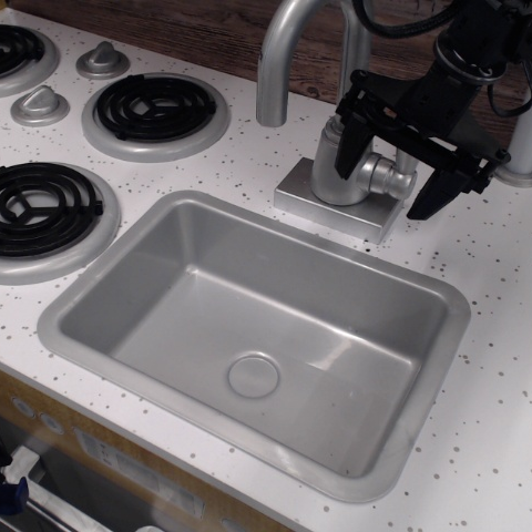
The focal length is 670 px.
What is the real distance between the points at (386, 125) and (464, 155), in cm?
4.9
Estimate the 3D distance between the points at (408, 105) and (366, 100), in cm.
2.8
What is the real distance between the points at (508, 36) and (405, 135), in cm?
8.7
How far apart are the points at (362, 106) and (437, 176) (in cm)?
6.8
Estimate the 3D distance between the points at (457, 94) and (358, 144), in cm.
6.7
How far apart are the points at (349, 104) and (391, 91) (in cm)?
2.6
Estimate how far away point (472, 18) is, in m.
0.336
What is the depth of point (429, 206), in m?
0.417
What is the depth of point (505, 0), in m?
0.324
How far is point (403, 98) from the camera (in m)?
0.392
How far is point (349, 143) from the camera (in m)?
0.411
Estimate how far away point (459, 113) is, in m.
0.369
